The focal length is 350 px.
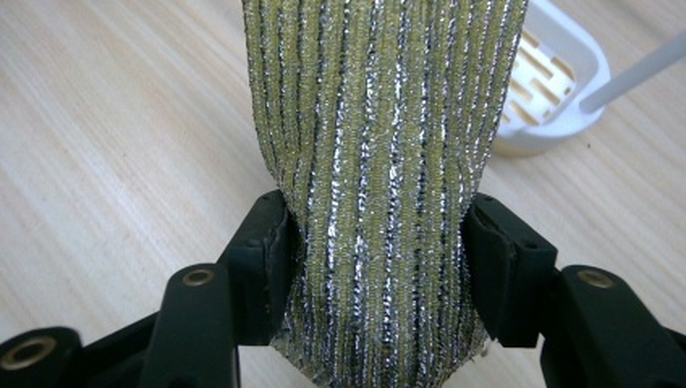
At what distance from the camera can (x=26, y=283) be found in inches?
6.22

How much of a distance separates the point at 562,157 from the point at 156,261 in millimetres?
206

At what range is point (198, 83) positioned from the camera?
18.1 cm

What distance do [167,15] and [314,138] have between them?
0.16 metres

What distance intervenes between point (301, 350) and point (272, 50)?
0.232 ft

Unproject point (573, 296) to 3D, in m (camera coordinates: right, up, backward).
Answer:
(0.042, -0.018, -0.063)

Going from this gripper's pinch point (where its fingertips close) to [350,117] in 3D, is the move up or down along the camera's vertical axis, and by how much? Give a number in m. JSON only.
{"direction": "up", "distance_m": 0.025}

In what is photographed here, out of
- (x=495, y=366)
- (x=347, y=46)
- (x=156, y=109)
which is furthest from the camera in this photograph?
(x=156, y=109)

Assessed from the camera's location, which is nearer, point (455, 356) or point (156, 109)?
point (455, 356)

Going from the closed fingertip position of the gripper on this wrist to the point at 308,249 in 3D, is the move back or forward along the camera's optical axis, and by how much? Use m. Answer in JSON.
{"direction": "back", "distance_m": 0.032}

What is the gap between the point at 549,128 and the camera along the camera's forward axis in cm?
15.4

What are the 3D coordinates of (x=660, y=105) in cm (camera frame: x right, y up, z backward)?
(17.2, 4.8, -18.7)

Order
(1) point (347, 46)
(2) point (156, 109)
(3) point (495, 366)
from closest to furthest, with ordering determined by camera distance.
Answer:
(1) point (347, 46), (3) point (495, 366), (2) point (156, 109)

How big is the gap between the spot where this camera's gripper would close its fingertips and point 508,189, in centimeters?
9.7

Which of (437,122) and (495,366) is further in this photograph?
(495,366)

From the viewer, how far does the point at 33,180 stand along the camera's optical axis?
0.17m

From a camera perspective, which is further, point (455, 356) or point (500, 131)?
point (500, 131)

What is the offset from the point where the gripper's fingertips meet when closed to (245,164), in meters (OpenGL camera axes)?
(-0.056, 0.023, -0.060)

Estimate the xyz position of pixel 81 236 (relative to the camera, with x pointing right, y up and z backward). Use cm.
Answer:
(-12.1, -2.0, -16.3)

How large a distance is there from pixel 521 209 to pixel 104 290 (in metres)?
0.20

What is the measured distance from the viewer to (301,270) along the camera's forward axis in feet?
0.27

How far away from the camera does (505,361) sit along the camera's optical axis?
0.16 meters

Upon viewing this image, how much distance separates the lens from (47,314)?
0.16 meters

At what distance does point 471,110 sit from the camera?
0.08 meters

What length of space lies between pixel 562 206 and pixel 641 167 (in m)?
0.05

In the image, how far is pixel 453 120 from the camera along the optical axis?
7.8cm
